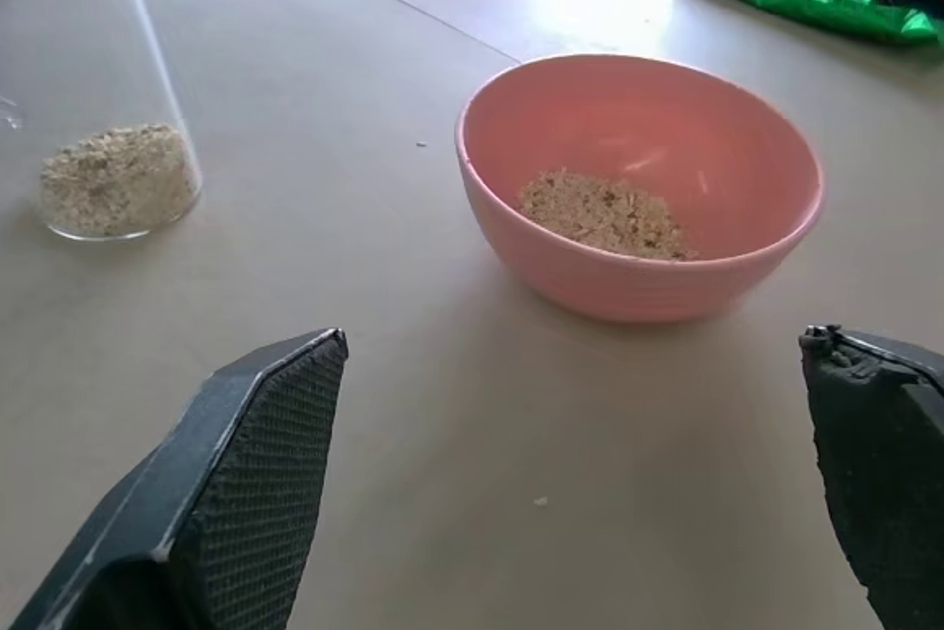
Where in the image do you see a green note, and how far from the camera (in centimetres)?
The camera can't see the green note from here.
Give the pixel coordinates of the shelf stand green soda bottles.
I don't see any shelf stand green soda bottles in this image.
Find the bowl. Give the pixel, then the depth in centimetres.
(633, 280), 19.0 centimeters
